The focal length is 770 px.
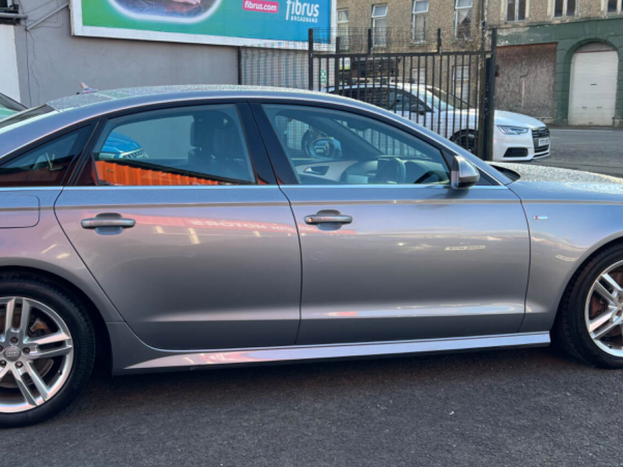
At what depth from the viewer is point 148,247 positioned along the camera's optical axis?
3492 mm

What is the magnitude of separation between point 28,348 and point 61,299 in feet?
0.88

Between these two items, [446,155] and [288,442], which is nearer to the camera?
[288,442]

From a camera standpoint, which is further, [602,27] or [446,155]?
[602,27]

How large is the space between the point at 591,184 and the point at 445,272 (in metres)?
1.15

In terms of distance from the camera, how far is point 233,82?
15.5 meters

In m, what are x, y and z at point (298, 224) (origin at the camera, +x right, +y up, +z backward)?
(-0.06, 0.04, -3.70)

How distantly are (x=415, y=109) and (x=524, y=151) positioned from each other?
2.65m

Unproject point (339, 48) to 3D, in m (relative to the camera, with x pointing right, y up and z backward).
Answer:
(0.42, 2.83, -11.85)

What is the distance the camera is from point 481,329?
4077mm

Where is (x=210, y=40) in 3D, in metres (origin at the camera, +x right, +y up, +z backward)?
(-1.84, 3.51, -13.89)

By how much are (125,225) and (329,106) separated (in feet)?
4.20

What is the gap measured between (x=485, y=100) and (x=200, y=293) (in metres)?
8.04

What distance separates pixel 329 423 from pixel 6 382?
59.0 inches

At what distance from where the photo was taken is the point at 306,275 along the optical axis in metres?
3.72

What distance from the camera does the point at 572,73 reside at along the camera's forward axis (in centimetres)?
3253

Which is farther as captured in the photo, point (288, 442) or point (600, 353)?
point (600, 353)

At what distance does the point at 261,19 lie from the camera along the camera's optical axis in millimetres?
14762

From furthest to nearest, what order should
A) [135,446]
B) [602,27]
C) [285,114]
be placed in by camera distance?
1. [602,27]
2. [285,114]
3. [135,446]

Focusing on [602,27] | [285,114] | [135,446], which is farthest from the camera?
[602,27]

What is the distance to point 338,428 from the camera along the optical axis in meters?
3.54

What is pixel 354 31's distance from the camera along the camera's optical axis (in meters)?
36.4

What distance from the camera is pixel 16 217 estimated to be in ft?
11.0
